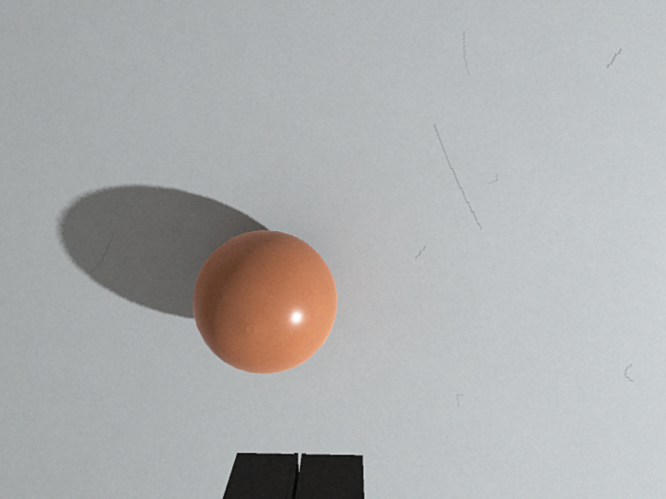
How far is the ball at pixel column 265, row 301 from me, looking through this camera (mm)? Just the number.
190
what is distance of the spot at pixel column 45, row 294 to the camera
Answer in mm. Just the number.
256
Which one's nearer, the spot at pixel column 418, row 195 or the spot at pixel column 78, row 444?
spot at pixel column 418, row 195
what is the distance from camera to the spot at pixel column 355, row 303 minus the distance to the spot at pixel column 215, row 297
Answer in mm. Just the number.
51
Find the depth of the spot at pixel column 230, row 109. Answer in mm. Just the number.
228
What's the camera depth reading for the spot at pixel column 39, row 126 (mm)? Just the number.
236
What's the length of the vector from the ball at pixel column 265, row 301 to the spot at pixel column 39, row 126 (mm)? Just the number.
134
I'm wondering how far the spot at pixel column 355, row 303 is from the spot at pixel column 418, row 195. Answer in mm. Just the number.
56
